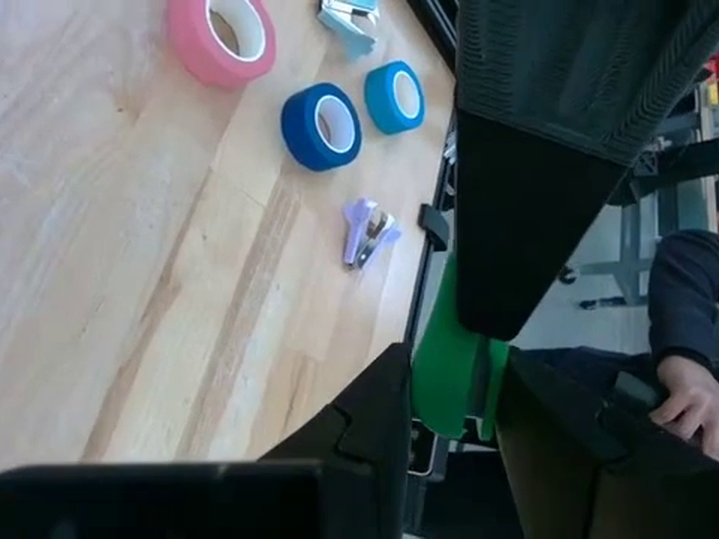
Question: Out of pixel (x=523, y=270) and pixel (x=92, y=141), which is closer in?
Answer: Pixel (x=523, y=270) sits closer.

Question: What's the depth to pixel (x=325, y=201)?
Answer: I'd say 0.384 meters.

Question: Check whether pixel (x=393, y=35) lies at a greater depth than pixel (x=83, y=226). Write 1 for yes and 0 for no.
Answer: 1

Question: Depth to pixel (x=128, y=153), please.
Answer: Approximately 0.269 meters.

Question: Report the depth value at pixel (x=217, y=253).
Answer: Maybe 0.306 meters.

